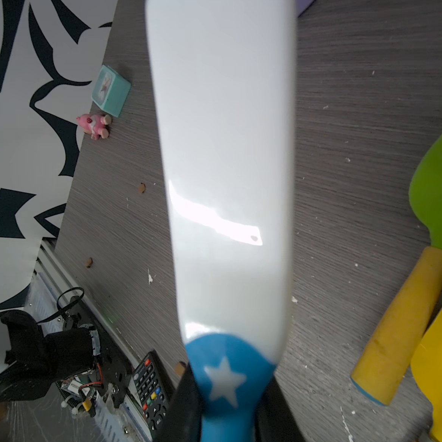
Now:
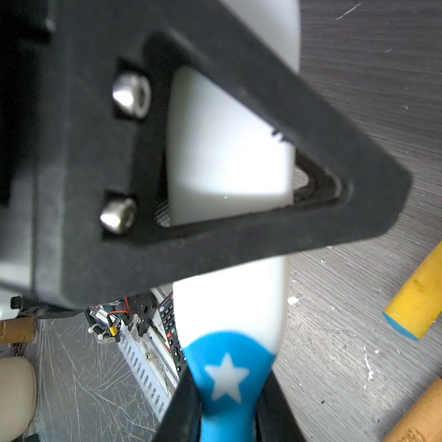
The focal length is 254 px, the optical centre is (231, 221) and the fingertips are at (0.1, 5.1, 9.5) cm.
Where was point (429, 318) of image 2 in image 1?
[394, 382]
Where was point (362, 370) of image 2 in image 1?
[342, 433]
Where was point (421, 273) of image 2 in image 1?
[381, 331]
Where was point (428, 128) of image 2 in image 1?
[370, 179]
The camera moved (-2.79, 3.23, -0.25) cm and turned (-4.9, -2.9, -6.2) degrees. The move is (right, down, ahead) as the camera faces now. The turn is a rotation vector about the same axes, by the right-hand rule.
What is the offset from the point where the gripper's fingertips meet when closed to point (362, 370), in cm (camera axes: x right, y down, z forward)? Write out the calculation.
Match in image 1: (342, 433)
Lens distortion: small
Without the rotation = (342, 433) rotated by (4.9, 2.9, 6.2) degrees = (328, 413)
Parallax in y = 413 - 370 = 43 px
Pixels from centre = 413 - 221 = 192 px
Depth = (focal length * move down - pixels from centre * move ahead) / parallax = (254 * 3.23 - 192 * (-0.25)) / 43 = (820.42 - (-48)) / 43 = 868.42 / 43 = 20.2 cm
Right of the camera ~ 10.5 cm
Down from the camera ~ 11.0 cm
Offset = (right, down, depth) - fingertips = (10.5, 11.0, 20.2) - (0.1, 5.1, 9.5) = (10.4, 5.9, 10.7) cm
Between the fingers? no
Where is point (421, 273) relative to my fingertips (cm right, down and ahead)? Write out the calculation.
Match in image 1: (381, 331)
Lens distortion: small
Without the rotation = (381, 331) rotated by (4.9, 2.9, 6.2) degrees = (381, 325)
Parallax in y = 325 - 273 = 52 px
Pixels from centre = 325 - 221 = 104 px
Depth = (focal length * move down - pixels from centre * move ahead) / parallax = (254 * 3.23 - 104 * (-0.25)) / 52 = (820.42 - (-26)) / 52 = 846.42 / 52 = 16.3 cm
Right of the camera ~ 12.2 cm
Down from the camera ~ 3.1 cm
Offset = (right, down, depth) - fingertips = (12.2, 3.1, 16.3) - (0.1, 5.1, 9.5) = (12.1, -2.0, 6.8) cm
Between the fingers? no
